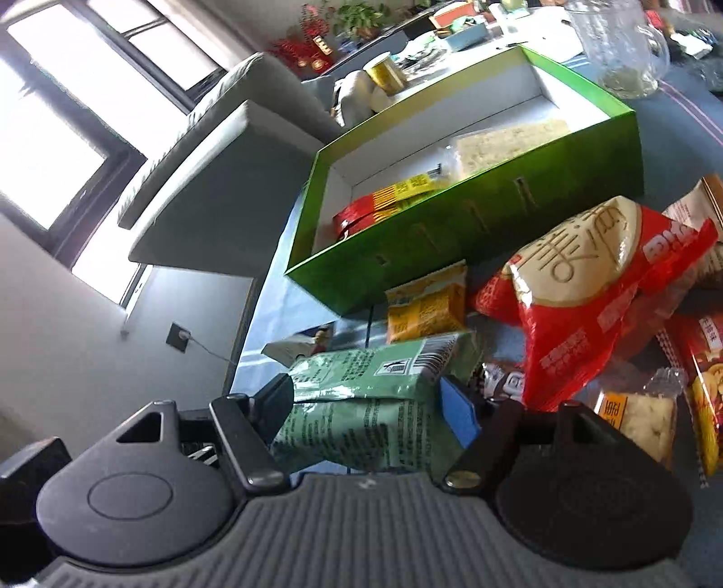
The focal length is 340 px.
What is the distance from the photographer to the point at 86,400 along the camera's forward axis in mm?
697

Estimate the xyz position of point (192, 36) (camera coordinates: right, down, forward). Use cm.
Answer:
(-113.3, -173.6, 146.6)

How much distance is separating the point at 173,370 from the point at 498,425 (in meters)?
1.170

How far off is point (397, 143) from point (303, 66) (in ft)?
7.117

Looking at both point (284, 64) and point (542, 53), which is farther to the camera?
point (284, 64)

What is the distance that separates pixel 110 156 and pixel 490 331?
1543 millimetres

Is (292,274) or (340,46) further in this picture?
(340,46)

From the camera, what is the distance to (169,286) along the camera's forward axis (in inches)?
42.96

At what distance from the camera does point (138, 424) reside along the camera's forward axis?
0.068 metres

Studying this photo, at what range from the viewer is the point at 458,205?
19.3 centimetres

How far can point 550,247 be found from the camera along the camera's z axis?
130mm

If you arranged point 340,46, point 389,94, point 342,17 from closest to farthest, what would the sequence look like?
1. point 389,94
2. point 342,17
3. point 340,46

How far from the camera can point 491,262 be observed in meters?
0.225

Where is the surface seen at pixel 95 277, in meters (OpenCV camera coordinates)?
(-0.951, -0.084, 0.904)

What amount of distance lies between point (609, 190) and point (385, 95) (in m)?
0.883

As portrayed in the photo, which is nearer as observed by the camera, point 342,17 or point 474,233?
point 474,233

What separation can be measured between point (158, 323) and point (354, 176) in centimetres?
96.5

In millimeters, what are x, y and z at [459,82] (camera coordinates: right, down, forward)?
(100, -230, 292)

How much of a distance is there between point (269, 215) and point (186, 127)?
0.914 ft

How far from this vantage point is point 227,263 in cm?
89.3

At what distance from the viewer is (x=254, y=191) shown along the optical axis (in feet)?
2.027

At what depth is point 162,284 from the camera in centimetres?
107.2

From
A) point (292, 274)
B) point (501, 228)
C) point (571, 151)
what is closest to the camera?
point (571, 151)
